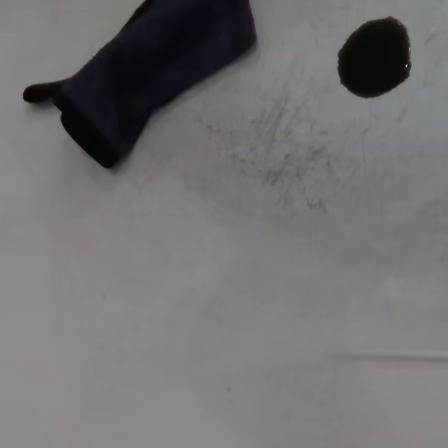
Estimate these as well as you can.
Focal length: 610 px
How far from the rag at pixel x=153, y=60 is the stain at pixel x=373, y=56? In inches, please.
Around 4.6 in, point to point.
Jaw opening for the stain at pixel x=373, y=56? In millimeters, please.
I'd estimate 34 mm.
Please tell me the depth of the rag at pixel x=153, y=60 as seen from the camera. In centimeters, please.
The camera is 32.0 cm from the rag at pixel x=153, y=60.
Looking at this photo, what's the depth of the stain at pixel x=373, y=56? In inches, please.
Looks like 11.0 in.
